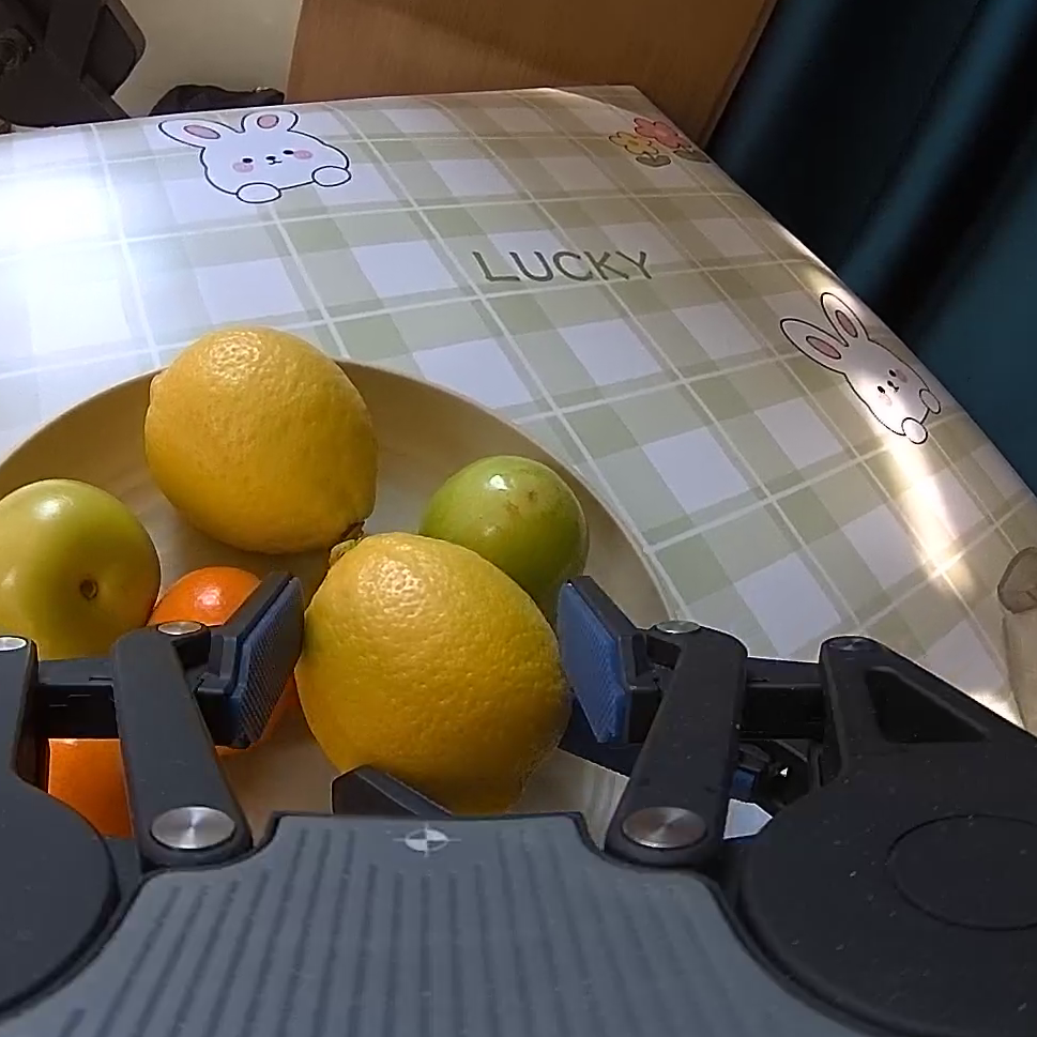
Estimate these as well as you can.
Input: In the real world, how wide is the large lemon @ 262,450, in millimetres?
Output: Something like 57 mm.
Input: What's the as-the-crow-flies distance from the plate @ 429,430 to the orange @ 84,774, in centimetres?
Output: Best guess: 14 cm.
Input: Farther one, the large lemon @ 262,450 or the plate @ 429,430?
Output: The farther one is the plate.
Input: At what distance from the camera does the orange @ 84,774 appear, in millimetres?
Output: About 133 mm.
